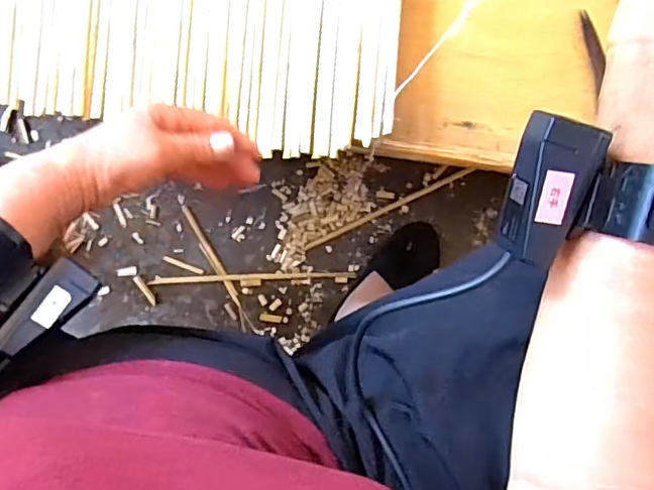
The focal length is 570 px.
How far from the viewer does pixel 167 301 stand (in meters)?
0.74

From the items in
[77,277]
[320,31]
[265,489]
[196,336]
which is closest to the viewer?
[265,489]

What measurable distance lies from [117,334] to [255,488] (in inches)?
10.14

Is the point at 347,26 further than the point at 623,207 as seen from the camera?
Yes

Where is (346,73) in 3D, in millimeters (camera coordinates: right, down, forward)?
(17, -147, 483)

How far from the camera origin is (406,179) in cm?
76.9

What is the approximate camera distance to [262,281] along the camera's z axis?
749 millimetres

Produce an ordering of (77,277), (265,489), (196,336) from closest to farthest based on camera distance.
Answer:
(265,489), (77,277), (196,336)

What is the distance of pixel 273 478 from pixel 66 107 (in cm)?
37.1

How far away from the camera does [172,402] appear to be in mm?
326

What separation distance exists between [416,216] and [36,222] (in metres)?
0.50

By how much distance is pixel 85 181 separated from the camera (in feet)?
1.23

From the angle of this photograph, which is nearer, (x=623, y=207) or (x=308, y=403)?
(x=623, y=207)

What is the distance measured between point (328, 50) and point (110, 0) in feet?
0.62

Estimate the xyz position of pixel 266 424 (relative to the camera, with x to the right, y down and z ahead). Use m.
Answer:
(-0.036, 0.109, 0.342)

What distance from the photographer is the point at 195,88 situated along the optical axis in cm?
49.1

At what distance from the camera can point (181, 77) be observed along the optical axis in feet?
1.61

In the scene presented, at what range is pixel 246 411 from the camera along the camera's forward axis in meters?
0.34

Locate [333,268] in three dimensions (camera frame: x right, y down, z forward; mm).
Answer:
(9, 32, 758)

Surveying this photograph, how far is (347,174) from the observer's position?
0.76m

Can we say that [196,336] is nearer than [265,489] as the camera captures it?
No

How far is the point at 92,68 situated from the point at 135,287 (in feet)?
1.09

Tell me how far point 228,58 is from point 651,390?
0.40m
